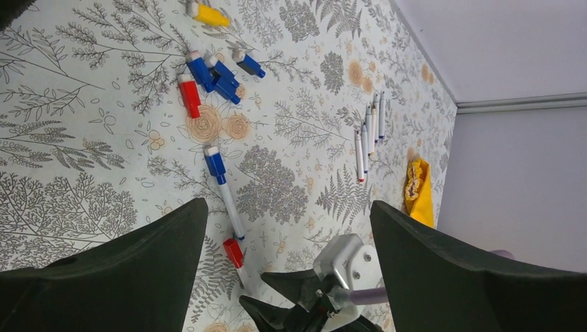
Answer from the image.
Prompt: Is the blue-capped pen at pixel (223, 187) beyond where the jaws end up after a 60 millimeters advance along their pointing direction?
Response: yes

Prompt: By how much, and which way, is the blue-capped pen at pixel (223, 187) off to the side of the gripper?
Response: 74 millimeters left

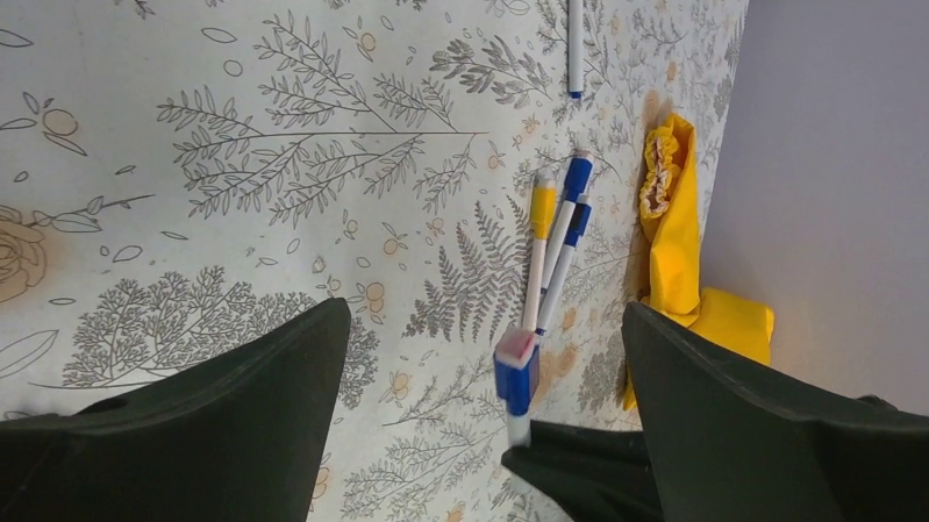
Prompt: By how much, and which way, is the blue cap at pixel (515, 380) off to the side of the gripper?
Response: 9 millimeters right

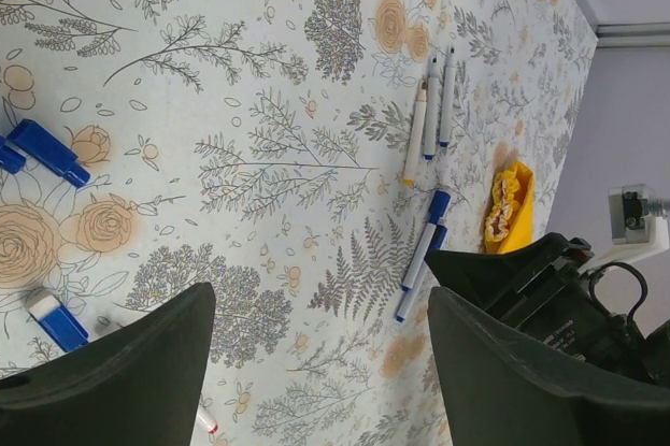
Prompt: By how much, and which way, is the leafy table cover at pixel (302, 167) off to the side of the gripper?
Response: 17 millimeters left

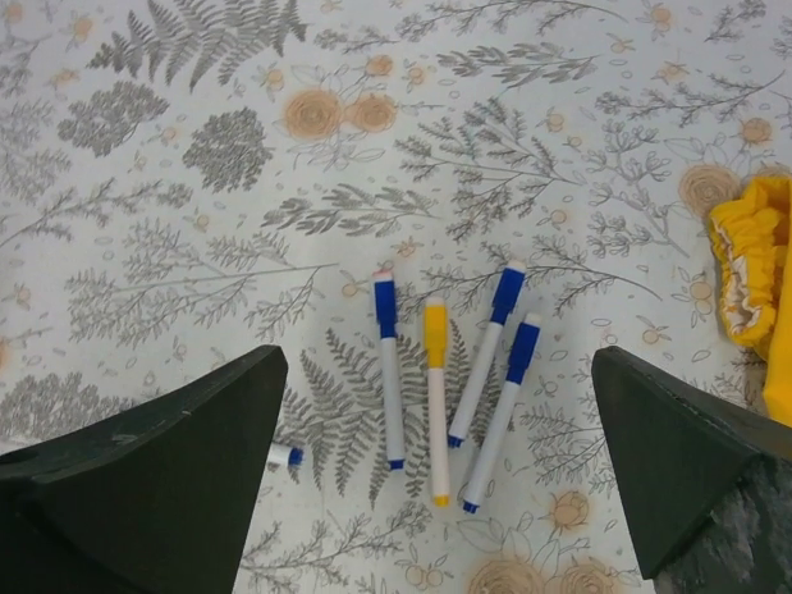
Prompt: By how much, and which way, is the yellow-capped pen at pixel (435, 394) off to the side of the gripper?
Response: 2 millimeters left

